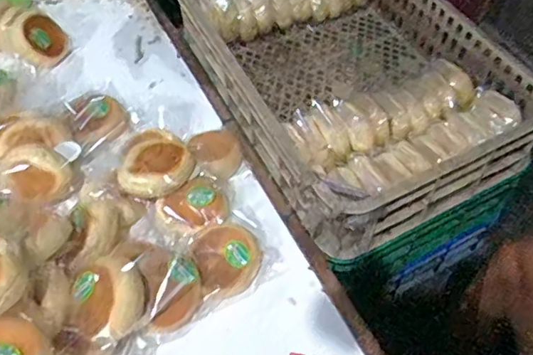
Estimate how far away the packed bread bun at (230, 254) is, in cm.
70.4
